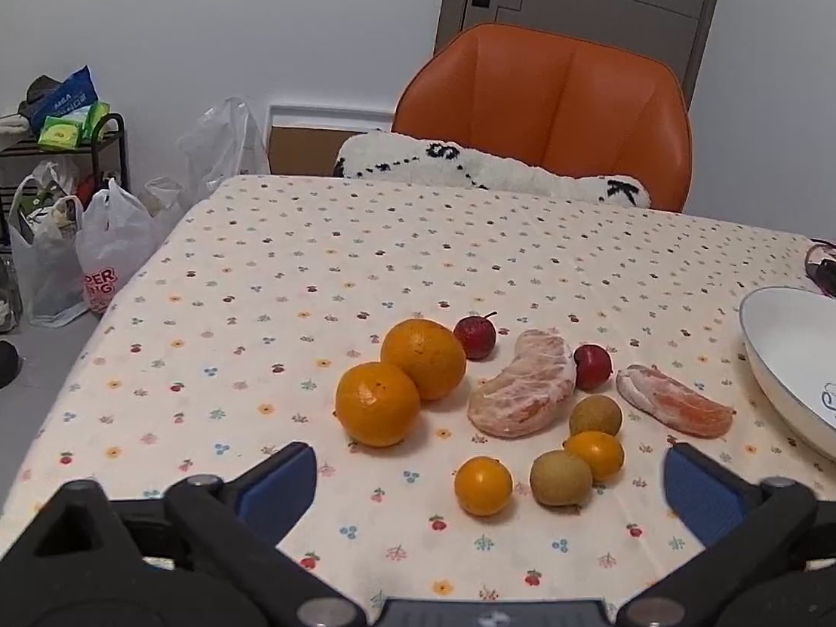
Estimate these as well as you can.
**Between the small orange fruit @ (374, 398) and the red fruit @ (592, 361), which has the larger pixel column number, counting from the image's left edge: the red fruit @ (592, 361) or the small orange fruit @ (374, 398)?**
the red fruit

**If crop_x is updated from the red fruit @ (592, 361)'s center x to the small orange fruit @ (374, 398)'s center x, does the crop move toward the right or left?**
left

